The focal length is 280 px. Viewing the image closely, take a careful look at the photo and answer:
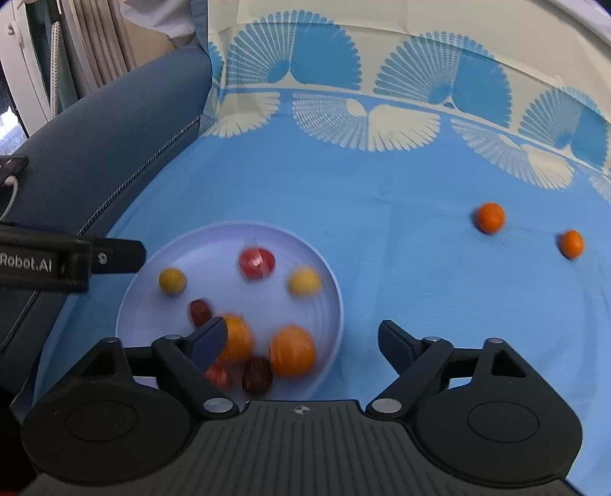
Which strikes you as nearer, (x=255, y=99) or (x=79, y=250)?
(x=79, y=250)

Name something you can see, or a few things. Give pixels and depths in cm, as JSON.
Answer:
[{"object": "yellow ball fruit", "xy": [304, 281], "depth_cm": 24.2}, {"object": "pale blue plate", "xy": [153, 313], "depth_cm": 24.0}, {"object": "dark red date", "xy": [199, 312], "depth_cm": 21.9}, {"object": "red fruit", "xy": [257, 263], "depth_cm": 25.2}]

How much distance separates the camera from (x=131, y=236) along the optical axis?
309 mm

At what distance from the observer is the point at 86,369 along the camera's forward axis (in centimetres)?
6.5

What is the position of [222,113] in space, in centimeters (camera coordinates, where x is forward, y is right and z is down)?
(50.4, -16.0, -28.4)

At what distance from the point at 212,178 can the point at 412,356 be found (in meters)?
0.363

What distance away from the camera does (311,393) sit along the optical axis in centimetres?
17.8

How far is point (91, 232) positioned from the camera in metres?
0.287

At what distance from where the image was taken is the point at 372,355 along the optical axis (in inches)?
8.43

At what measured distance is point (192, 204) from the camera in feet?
1.141

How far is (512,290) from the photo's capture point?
23.3cm

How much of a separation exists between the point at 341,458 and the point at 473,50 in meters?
0.588

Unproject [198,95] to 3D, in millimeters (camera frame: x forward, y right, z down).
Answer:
(447, -195, -299)

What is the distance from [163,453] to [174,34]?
75.2 centimetres

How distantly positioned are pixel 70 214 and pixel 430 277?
15.89 inches

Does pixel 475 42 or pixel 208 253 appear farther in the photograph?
pixel 475 42

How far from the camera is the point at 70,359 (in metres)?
0.205

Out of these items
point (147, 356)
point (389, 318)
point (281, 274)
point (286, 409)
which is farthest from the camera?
point (281, 274)
